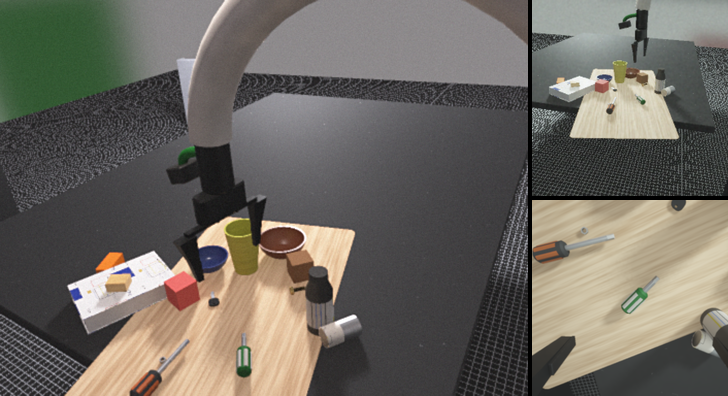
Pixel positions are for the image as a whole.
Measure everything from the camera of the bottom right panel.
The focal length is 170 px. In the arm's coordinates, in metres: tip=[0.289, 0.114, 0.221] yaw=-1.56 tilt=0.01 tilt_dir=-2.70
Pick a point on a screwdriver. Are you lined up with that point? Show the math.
Screwdriver: pixel (637, 297)
Spot straight below the gripper: (644, 288)
Offset right in the image ~ -0.011 m
Offset up in the image ~ -0.012 m
Image right, in the arm's axes = (cos(yaw), sin(yaw)) = (cos(-1.56), sin(-1.56)) = (0.011, -1.000)
Image up, in the arm's axes = (-sin(yaw), cos(yaw)) = (1.000, 0.011)
Move = offset right * image right + offset up * image up = -0.011 * (0.011, -1.000) + (-0.012) * (1.000, 0.011) = (-0.012, 0.011) m
Goal = tip + move = (0.289, 0.114) + (-0.012, 0.011) = (0.277, 0.125) m
Length of the move = sqrt((-0.012)**2 + 0.011**2) = 0.016 m
Lined up (within 0.02 m)? 0.016 < 0.02, so yes
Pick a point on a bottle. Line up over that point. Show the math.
Bottle: pixel (727, 329)
Spot straight below the gripper: (644, 288)
Offset right in the image ~ 0.112 m
Offset up in the image ~ -0.039 m
Image right, in the arm's axes = (cos(yaw), sin(yaw)) = (cos(-1.56), sin(-1.56)) = (0.011, -1.000)
Image up, in the arm's axes = (-sin(yaw), cos(yaw)) = (1.000, 0.011)
Move = offset right * image right + offset up * image up = 0.112 * (0.011, -1.000) + (-0.039) * (1.000, 0.011) = (-0.038, -0.112) m
Goal = tip + move = (0.289, 0.114) + (-0.038, -0.112) = (0.251, 0.002) m
Length of the move = sqrt((-0.038)**2 + (-0.112)**2) = 0.118 m
Already lined up (within 0.02 m)? 0.118 >= 0.02, so no
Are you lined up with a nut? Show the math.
Nut: pixel (582, 230)
Spot straight below the gripper: (644, 288)
Offset right in the image ~ -0.097 m
Offset up in the image ~ 0.086 m
Image right, in the arm's axes = (cos(yaw), sin(yaw)) = (cos(-1.56), sin(-1.56)) = (0.011, -1.000)
Image up, in the arm's axes = (-sin(yaw), cos(yaw)) = (1.000, 0.011)
Move = offset right * image right + offset up * image up = -0.097 * (0.011, -1.000) + 0.086 * (1.000, 0.011) = (0.085, 0.098) m
Goal = tip + move = (0.289, 0.114) + (0.085, 0.098) = (0.374, 0.212) m
Length of the move = sqrt(0.085**2 + 0.098**2) = 0.130 m
Lined up (within 0.02 m)? 0.130 >= 0.02, so no
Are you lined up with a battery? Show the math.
Battery: pixel (703, 342)
Spot straight below the gripper: (644, 288)
Offset right in the image ~ 0.100 m
Offset up in the image ~ -0.088 m
Image right, in the arm's axes = (cos(yaw), sin(yaw)) = (cos(-1.56), sin(-1.56)) = (0.011, -1.000)
Image up, in the arm's axes = (-sin(yaw), cos(yaw)) = (1.000, 0.011)
Move = offset right * image right + offset up * image up = 0.100 * (0.011, -1.000) + (-0.088) * (1.000, 0.011) = (-0.087, -0.101) m
Goal = tip + move = (0.289, 0.114) + (-0.087, -0.101) = (0.202, 0.013) m
Length of the move = sqrt((-0.087)**2 + (-0.101)**2) = 0.133 m
Lined up (within 0.02 m)? 0.133 >= 0.02, so no
